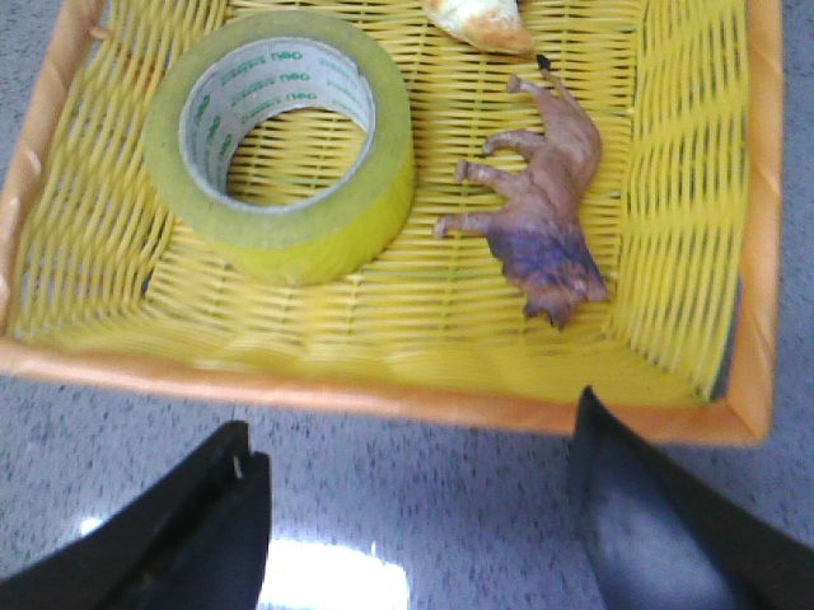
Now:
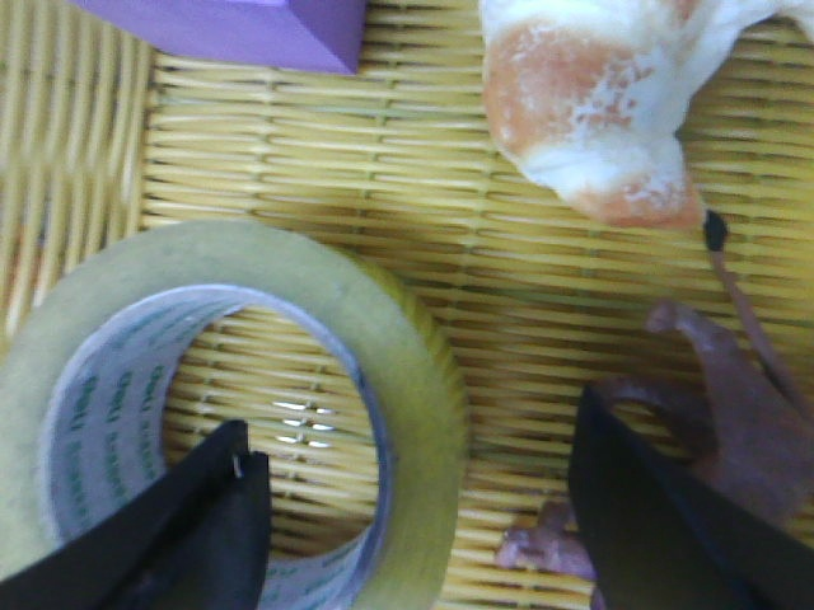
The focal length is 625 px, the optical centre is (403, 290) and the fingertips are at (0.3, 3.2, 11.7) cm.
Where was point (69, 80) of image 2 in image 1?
out of view
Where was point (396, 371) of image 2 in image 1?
[376, 68]
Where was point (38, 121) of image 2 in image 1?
out of view
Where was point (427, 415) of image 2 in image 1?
[393, 86]
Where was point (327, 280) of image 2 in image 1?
[341, 31]
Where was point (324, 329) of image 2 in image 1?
[339, 52]
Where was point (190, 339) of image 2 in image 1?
[247, 130]
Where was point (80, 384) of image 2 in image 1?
[202, 95]
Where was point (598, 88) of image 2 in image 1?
out of view
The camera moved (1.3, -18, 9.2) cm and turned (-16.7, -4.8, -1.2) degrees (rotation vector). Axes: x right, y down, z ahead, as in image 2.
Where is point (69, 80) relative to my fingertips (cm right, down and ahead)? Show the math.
In image 1: out of view, so can't triangulate
Depth ≈ 17.4 cm
Right of the camera = (x − centre x) × depth / focal length = (69 − 403) × 17.4 / 625 = -9.3 cm
Down from the camera = (y − centre y) × depth / focal length = (80 − 290) × 17.4 / 625 = -5.8 cm
Offset = (right, down, depth) − fingertips = (-9.3, -5.8, 17.4) − (0.3, 3.2, 11.7) = (-9.6, -9.0, 5.7) cm
Between the fingers? no
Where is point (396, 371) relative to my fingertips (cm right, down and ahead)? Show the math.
In image 1: (376, 68)
Lens distortion: small
Without the rotation = (376, 68) rotated by (16.7, 4.8, 1.2) degrees = (436, -169)
Parallax in y = -169 − 371 = -540 px
Pixels from centre = -169 − 290 = -459 px
Depth = (focal length × move down − pixels from centre × move ahead) / parallax = (625 × (-18) − (-459) × 9.2) / (-540) = (-11250 − (-4222.8)) / (-540) = -7027.2 / (-540) = 13.0 cm
Right of the camera = (x − centre x) × depth / focal length = (396 − 403) × 13.0 / 625 = -0.1 cm
Down from the camera = (y − centre y) × depth / focal length = (371 − 290) × 13.0 / 625 = 1.7 cm
Offset = (right, down, depth) − fingertips = (-0.1, 1.7, 13.0) − (0.3, 3.2, 11.7) = (-0.4, -1.5, 1.3) cm
Between the fingers? no
